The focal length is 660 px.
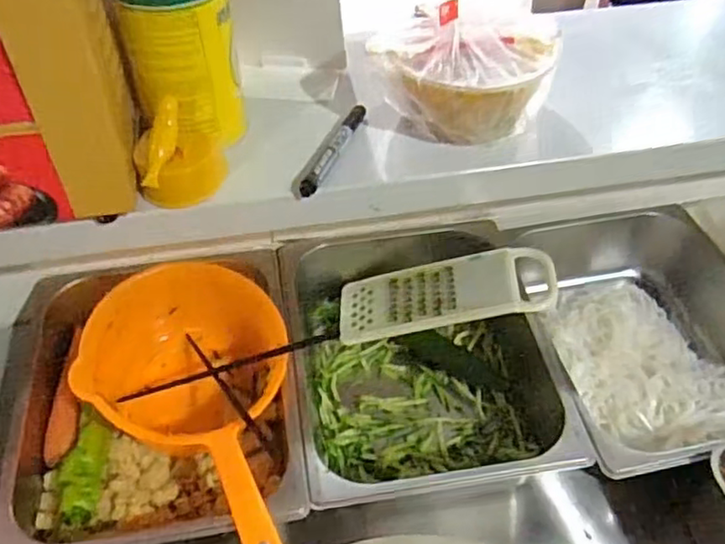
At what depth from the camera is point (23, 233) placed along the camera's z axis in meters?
0.761

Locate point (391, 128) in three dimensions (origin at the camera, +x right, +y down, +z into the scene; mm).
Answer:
(30, -150, 689)

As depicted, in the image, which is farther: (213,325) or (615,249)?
(615,249)

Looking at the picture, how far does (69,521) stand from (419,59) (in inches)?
20.40

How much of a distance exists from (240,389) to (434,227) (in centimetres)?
30.1

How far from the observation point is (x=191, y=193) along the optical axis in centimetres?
60.9

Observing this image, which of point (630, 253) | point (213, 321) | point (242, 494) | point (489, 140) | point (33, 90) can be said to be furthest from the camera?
point (630, 253)

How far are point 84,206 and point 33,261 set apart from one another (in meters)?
0.274

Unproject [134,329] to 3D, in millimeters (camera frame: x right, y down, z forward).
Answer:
(-230, 58, 664)

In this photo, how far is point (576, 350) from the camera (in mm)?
732

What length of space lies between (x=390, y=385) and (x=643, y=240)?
387mm

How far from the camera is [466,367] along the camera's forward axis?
76.4cm

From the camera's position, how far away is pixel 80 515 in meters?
0.573

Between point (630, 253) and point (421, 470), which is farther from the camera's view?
point (630, 253)

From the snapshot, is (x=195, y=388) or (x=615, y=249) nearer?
(x=195, y=388)

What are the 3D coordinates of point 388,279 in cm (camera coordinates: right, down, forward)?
(3.2, 0.9, 79.2)

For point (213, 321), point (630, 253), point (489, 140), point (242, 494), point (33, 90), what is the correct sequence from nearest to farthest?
point (33, 90) < point (242, 494) < point (489, 140) < point (213, 321) < point (630, 253)

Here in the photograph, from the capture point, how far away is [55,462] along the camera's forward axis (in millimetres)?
631

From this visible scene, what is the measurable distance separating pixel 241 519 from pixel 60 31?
39.7 cm

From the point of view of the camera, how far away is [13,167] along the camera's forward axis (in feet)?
1.692

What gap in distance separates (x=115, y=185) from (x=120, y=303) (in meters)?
0.132

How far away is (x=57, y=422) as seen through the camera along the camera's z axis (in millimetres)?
648

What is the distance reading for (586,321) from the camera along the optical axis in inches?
29.96
